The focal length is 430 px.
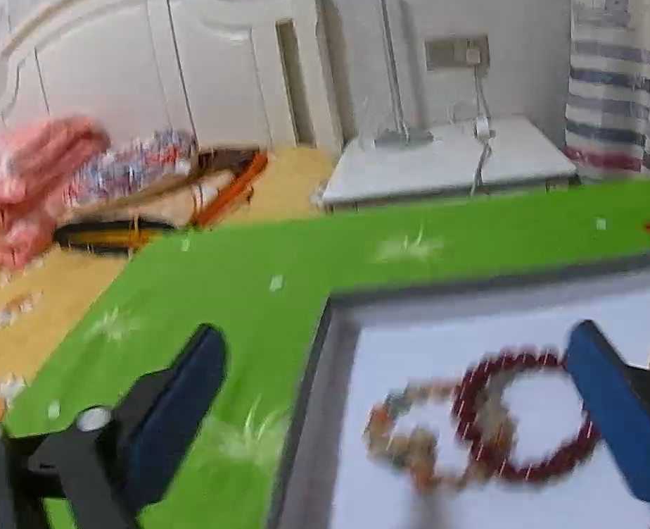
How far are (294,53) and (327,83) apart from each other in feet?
0.421

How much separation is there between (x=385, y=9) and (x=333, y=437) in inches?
42.00

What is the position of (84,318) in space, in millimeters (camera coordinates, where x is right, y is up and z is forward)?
(-223, -55, 356)

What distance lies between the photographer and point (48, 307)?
2.452ft

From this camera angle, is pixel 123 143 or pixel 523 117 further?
pixel 123 143

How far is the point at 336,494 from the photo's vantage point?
181 mm

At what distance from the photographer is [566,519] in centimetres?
13.8

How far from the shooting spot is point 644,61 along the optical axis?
2.009 feet

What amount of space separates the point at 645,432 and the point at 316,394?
16.7cm

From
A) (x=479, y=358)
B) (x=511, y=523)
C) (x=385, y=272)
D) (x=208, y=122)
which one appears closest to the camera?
(x=511, y=523)

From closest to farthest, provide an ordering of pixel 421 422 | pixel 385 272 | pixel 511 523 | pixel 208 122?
1. pixel 511 523
2. pixel 421 422
3. pixel 385 272
4. pixel 208 122

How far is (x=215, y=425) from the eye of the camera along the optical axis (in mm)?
234

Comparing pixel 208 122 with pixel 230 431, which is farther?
pixel 208 122

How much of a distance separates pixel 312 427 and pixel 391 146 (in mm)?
950

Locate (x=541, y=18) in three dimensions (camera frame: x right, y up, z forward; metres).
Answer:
(0.570, 0.659, 0.928)

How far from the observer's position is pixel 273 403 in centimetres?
24.2

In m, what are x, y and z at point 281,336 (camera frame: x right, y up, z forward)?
(-0.030, -0.049, 0.293)

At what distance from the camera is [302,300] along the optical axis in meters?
0.324

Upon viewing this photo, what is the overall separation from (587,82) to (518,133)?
246 millimetres

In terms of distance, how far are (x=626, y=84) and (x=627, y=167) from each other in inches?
7.20

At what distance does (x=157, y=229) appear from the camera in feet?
2.722

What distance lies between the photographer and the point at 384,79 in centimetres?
110.6

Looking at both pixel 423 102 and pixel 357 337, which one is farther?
pixel 423 102
